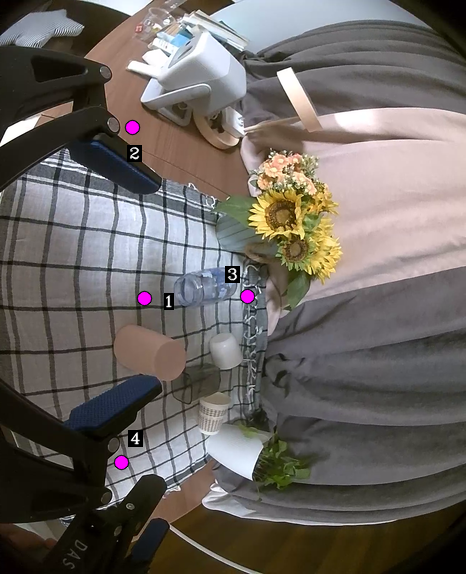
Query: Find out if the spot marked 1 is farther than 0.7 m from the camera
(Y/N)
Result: N.
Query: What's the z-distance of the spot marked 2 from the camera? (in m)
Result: 0.328 m.
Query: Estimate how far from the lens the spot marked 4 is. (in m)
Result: 0.282 m.
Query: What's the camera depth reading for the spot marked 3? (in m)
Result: 0.605 m.
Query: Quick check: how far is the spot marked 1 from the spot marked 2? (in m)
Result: 0.338 m.
